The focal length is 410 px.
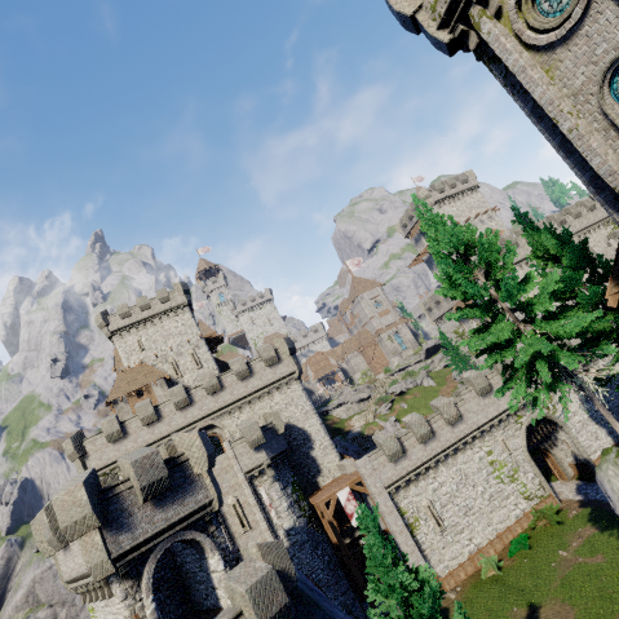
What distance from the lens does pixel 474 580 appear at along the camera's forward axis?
2982cm

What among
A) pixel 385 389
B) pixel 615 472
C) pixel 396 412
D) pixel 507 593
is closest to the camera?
pixel 615 472

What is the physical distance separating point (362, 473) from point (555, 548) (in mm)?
13771

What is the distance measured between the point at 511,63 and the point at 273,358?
1208 inches

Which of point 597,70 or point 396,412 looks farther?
point 396,412

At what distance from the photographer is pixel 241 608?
44.9 ft

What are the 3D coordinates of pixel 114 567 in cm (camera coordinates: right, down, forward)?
(-748, 990, 1550)

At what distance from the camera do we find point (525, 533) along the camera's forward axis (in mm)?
32390

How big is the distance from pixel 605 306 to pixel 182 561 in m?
23.8

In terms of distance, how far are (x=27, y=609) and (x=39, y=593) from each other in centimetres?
277

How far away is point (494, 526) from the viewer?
32.7 meters

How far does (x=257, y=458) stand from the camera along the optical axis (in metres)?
32.7

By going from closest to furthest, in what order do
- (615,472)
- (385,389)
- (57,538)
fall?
1. (615,472)
2. (57,538)
3. (385,389)

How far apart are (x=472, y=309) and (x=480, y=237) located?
298 centimetres

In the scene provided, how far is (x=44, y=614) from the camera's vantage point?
198ft

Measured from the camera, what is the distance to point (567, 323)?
1591cm

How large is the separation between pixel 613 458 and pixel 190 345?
44.7 m

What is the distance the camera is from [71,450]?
110ft

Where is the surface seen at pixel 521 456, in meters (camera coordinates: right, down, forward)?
(17.80, 12.50, 35.22)

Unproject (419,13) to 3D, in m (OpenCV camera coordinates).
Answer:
(4.08, -11.06, 15.72)

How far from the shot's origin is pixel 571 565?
26.2 meters

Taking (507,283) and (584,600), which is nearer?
(507,283)

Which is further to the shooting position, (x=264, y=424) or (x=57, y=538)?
(x=264, y=424)
